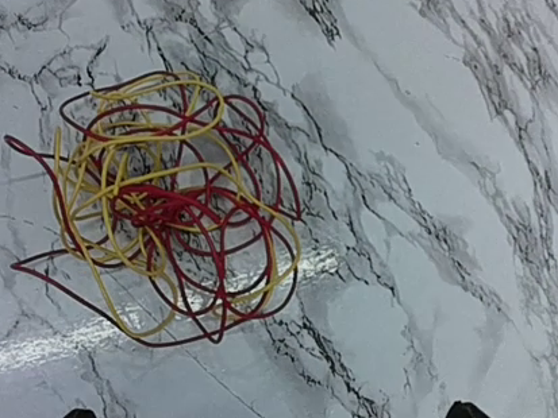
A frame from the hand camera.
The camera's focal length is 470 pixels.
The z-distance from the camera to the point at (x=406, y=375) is 9.1 inches.
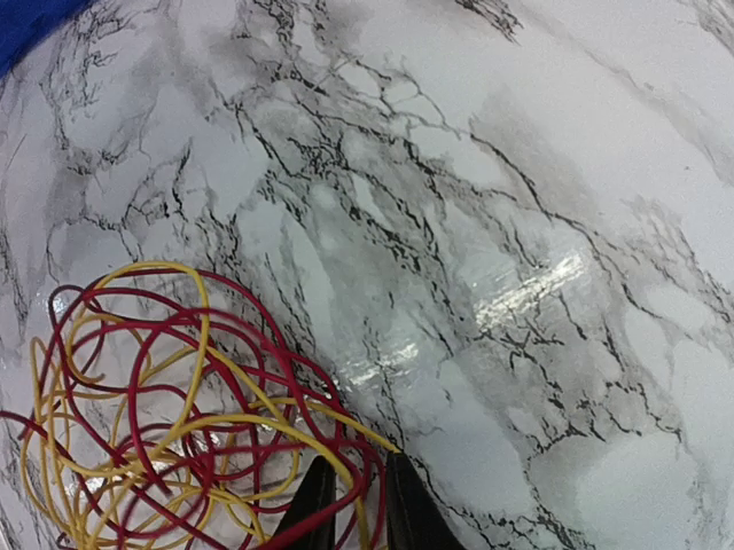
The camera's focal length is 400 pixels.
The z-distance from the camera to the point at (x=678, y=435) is 3.5 inches.
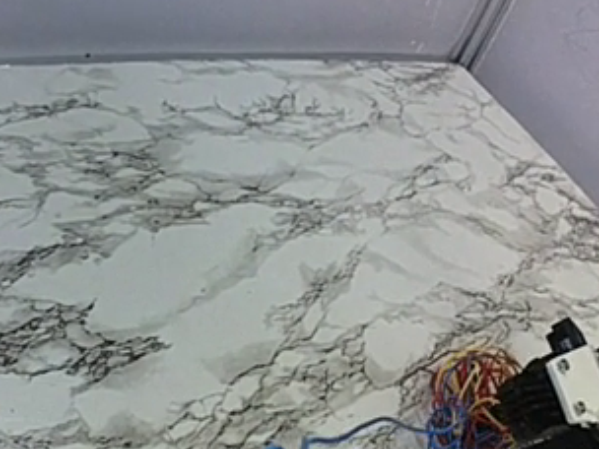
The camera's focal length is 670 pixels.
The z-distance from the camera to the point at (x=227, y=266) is 19.0 inches.
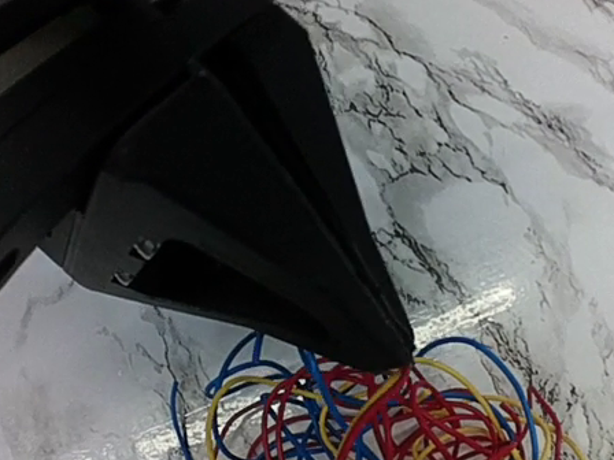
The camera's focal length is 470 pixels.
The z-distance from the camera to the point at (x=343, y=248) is 3.7 inches.
